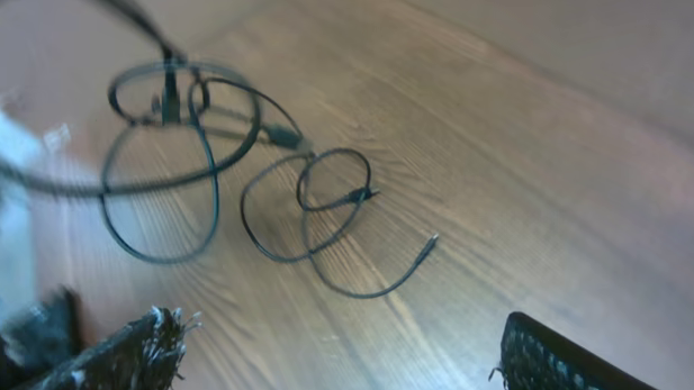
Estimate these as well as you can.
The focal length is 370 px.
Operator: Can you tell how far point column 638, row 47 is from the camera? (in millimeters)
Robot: 411 mm.
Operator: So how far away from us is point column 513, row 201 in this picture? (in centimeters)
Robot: 43.8 cm.
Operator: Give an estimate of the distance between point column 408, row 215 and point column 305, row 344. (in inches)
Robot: 7.8 in.
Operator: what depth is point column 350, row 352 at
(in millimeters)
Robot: 393 mm.
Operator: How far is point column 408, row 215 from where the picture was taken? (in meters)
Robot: 0.463 m.
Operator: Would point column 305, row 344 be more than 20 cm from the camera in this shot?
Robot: Yes.
